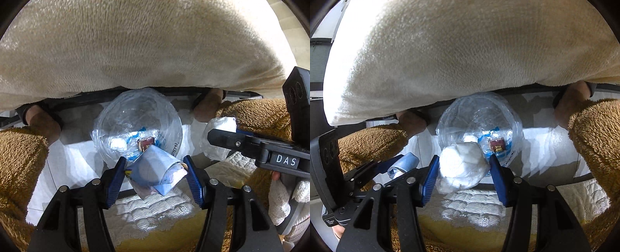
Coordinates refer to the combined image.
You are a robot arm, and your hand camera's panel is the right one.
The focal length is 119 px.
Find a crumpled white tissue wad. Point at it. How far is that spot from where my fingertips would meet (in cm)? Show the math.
Where the fingertips would meet: at (464, 161), depth ≈ 12.9 cm
Crumpled white tissue wad: at (463, 164), depth ≈ 9.9 cm
Forward = object depth - fingertip depth = 9.9 - 12.9 = -3.0 cm
Right of the fingertips ≈ -0.1 cm
Down from the fingertips ≈ -0.5 cm
Distance = √(forward² + right² + down²) = √((-3.0)² + (-0.1)² + (-0.5)²) = 3.0 cm
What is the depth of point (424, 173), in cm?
8.6
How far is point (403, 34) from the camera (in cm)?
3.9
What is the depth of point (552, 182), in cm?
35.1
